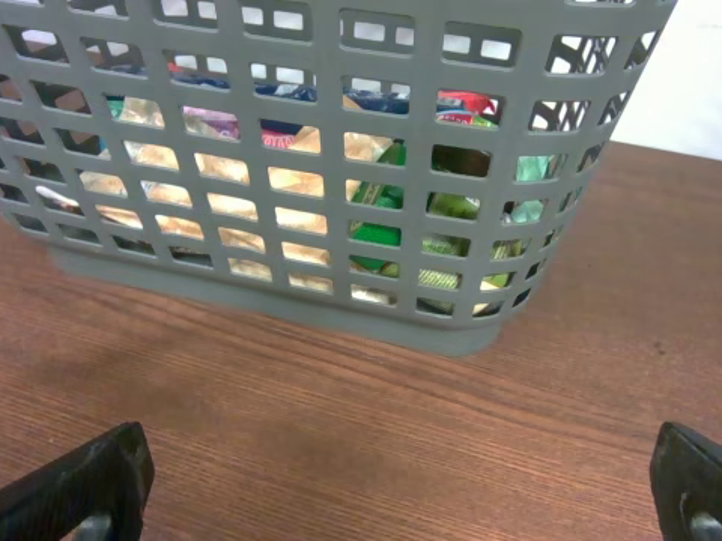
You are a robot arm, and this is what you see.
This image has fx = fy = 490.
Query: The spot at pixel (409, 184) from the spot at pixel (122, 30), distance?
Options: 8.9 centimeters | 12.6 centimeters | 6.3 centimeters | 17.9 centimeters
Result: 12.6 centimeters
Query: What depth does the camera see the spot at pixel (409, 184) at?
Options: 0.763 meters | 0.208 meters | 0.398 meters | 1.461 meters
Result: 0.208 meters
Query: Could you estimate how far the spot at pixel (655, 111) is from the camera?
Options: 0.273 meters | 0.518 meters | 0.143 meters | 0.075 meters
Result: 0.518 meters
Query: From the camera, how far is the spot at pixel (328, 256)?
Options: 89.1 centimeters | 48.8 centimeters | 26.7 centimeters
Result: 26.7 centimeters
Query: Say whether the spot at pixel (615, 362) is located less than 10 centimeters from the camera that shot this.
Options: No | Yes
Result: No
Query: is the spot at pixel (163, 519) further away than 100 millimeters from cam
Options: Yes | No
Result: Yes
